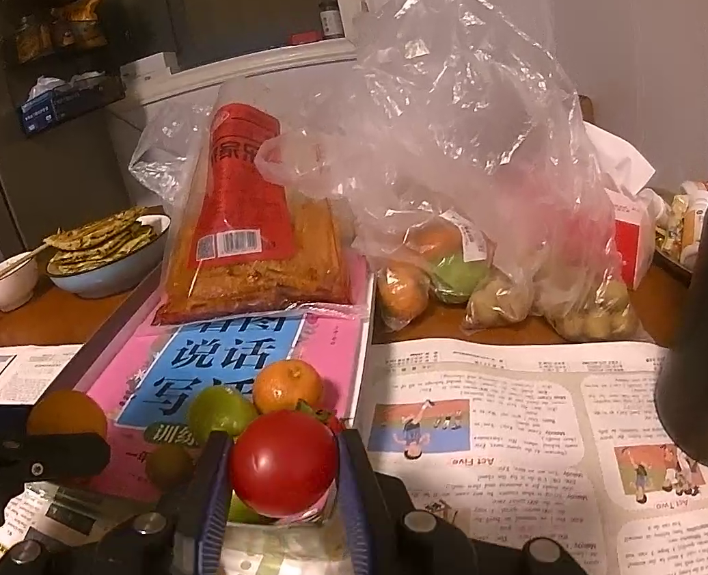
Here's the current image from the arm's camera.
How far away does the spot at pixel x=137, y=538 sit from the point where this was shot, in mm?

Its depth is about 63 millimetres.

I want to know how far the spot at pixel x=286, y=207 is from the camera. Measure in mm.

That's 371 millimetres.

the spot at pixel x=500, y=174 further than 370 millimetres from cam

No

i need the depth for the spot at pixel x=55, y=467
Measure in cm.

About 11.6 centimetres from the camera.

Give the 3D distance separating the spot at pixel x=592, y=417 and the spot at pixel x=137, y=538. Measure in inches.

My estimate is 10.4 inches.

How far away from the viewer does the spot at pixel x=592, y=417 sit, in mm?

About 233 millimetres.

